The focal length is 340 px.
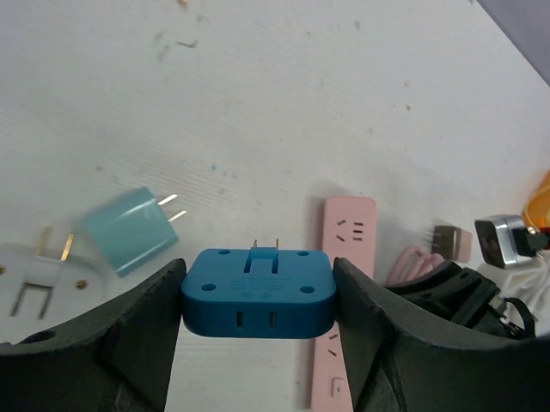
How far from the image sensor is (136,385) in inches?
3.45

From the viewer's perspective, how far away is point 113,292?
0.215 meters

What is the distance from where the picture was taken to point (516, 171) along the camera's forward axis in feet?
1.740

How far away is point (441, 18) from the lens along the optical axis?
41.3 centimetres

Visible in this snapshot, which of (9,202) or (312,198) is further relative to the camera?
(312,198)

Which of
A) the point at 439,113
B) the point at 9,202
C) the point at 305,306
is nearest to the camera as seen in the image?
the point at 305,306

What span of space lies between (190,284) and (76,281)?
4.14 inches

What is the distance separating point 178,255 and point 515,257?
257mm

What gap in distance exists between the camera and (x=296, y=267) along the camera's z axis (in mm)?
146

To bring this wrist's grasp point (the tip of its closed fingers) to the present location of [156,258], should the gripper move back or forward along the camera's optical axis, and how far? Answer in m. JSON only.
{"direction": "forward", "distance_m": 0.081}

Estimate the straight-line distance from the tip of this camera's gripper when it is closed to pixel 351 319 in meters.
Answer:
0.050

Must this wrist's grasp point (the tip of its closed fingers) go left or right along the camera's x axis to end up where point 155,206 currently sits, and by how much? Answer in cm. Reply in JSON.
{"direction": "left", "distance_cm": 6.8}

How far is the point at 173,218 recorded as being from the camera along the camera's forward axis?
0.236 m

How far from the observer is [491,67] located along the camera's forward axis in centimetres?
48.3

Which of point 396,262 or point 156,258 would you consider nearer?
point 156,258

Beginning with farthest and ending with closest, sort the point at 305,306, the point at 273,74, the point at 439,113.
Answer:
the point at 439,113 > the point at 273,74 > the point at 305,306

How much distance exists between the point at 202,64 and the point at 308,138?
4.27 inches

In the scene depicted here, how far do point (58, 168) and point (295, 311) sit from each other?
16.9 cm

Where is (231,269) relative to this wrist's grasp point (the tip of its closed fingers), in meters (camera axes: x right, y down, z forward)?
(-0.013, 0.001, -0.006)

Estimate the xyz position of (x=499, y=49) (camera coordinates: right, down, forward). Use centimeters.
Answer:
(32.8, -23.9, 49.6)

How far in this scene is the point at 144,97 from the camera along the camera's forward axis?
0.224m

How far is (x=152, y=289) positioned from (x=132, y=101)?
16.1 cm

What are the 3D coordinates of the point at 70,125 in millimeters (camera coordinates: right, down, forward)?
(-127, -50, 201)

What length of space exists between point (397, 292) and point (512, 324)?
0.088m

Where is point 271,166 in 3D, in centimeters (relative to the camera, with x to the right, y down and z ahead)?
(-0.7, -3.5, 28.0)

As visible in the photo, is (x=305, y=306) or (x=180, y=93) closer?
(x=305, y=306)

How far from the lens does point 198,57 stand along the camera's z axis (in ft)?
0.801
